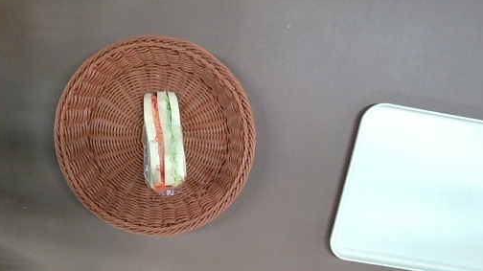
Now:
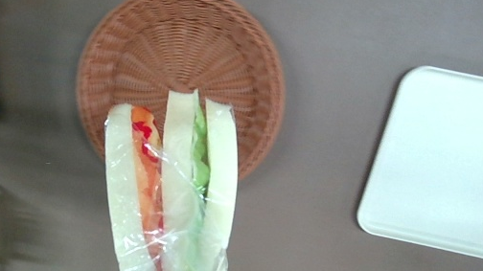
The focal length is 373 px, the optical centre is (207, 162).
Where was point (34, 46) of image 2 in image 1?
[9, 93]
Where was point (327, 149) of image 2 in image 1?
[298, 182]
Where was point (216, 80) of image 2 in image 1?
[190, 122]
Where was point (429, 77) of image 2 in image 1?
[387, 112]
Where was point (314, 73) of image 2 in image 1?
[282, 111]
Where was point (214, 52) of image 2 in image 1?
[187, 95]
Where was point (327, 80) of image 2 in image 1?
[294, 118]
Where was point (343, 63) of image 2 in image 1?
[308, 102]
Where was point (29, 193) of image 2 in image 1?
[5, 239]
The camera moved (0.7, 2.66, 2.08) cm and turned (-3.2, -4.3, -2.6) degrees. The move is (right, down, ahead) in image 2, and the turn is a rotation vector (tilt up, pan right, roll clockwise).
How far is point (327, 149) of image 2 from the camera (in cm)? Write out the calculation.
Same point in image 1: (298, 182)
Lens distortion: small
Corrected for the turn = (298, 182) rotated by (3.2, 4.3, 2.6) degrees = (328, 166)
Parallax in y = 166 − 149 = 17 px
Pixels from centre = 166 − 162 = 4 px
Depth = (focal length × move down − pixels from centre × move ahead) / parallax = (373 × 2.66 − 4 × 2.08) / 17 = (992.18 − 8.32) / 17 = 983.86 / 17 = 57.9 cm
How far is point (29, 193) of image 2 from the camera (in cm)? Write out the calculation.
Same point in image 1: (5, 239)
Lens distortion: small
Corrected for the turn = (5, 239) rotated by (3.2, 4.3, 2.6) degrees = (39, 207)
Parallax in y = 207 − 193 = 14 px
Pixels from centre = 207 − 162 = 45 px
Depth = (focal length × move down − pixels from centre × move ahead) / parallax = (373 × 2.66 − 45 × 2.08) / 14 = (992.18 − 93.6) / 14 = 898.58 / 14 = 64.2 cm
